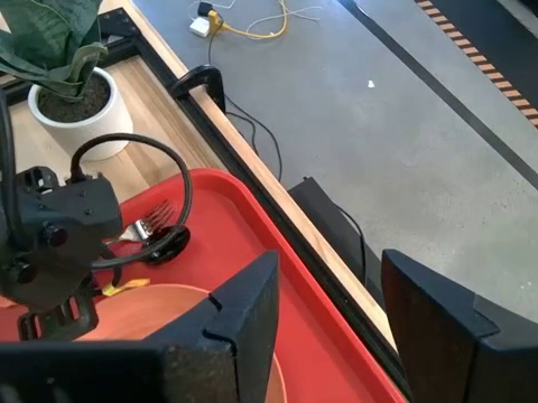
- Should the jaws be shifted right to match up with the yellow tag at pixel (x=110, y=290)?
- no
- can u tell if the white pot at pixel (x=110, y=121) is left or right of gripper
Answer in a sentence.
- In this image, the white pot at pixel (x=110, y=121) sits on the gripper's left.
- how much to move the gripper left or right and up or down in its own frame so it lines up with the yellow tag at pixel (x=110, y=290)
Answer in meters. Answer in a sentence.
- The alignment correction needed for the yellow tag at pixel (x=110, y=290) in the gripper's frame is 0.218m left and 0.173m down.
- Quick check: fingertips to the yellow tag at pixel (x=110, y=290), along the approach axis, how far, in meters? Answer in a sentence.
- To be level with the yellow tag at pixel (x=110, y=290), the gripper must still advance 0.237m.
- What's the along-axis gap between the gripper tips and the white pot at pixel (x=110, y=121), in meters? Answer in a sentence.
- The along-axis distance from the fingertips to the white pot at pixel (x=110, y=121) works out to 0.341m.
